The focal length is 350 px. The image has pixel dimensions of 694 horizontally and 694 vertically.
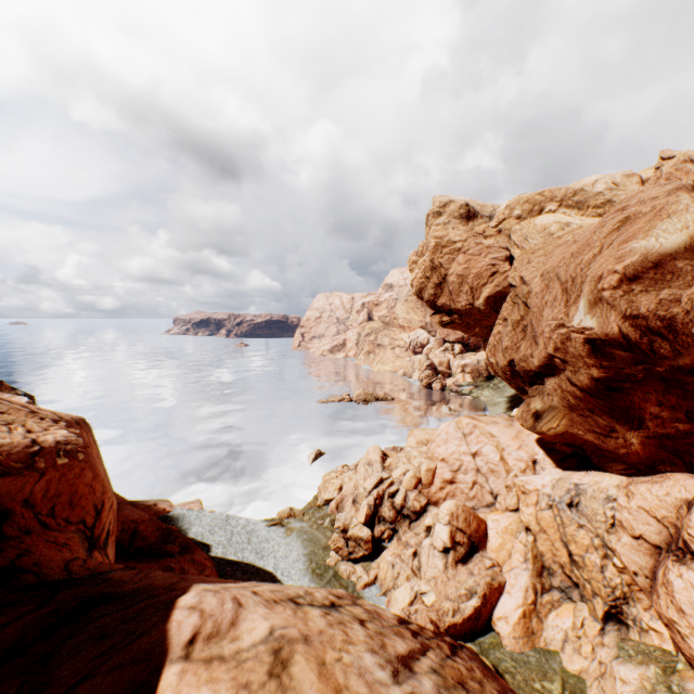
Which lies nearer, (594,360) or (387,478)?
(594,360)

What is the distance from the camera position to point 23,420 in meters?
13.1

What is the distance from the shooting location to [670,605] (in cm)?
1509

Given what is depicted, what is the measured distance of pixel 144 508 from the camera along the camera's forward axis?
32.0 meters

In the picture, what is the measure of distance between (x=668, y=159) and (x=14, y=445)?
7296 centimetres

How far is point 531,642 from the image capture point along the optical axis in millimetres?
20469

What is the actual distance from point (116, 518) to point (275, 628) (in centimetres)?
2179

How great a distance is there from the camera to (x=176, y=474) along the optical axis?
42.3 metres

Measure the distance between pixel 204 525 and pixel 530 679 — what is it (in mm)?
25824

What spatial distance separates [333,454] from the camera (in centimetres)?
4878

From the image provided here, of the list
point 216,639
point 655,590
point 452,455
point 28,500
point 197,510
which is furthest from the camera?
point 197,510

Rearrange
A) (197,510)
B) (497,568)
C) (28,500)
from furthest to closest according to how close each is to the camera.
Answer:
(197,510) → (497,568) → (28,500)

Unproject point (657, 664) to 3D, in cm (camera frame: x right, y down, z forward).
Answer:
(1448, 1478, 1617)

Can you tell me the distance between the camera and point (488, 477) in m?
28.8

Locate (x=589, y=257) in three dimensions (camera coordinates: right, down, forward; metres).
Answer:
(12.47, -4.60, 17.86)

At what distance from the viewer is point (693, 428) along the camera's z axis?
16.9 m

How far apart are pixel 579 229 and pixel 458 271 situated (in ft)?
101

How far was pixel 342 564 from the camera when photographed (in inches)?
1043

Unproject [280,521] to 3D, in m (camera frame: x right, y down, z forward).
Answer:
(-6.37, 16.61, 33.12)

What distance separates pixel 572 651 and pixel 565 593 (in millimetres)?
2882

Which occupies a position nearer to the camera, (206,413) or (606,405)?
(606,405)

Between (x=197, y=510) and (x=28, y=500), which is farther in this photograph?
(x=197, y=510)

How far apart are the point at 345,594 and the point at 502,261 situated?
52454mm
